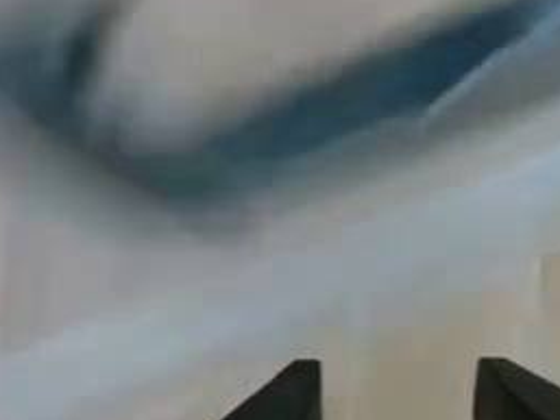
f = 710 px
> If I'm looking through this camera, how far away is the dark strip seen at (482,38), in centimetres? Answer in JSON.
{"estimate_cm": 17}
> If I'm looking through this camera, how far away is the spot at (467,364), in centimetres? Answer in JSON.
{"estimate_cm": 15}
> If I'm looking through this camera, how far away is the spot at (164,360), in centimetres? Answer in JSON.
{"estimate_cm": 16}
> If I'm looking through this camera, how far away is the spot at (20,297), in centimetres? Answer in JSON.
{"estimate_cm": 17}
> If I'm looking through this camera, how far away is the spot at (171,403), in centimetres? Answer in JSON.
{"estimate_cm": 16}
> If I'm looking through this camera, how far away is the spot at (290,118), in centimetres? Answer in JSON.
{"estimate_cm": 17}
